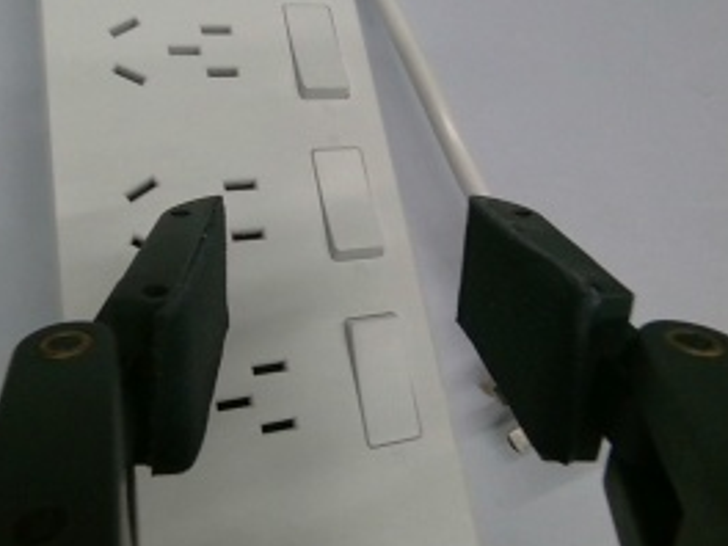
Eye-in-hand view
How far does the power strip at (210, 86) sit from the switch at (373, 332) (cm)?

around 7.3 cm

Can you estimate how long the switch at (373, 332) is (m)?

around 0.029 m

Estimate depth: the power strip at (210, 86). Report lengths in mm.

around 151 mm

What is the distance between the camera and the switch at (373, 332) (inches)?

around 5.6 in

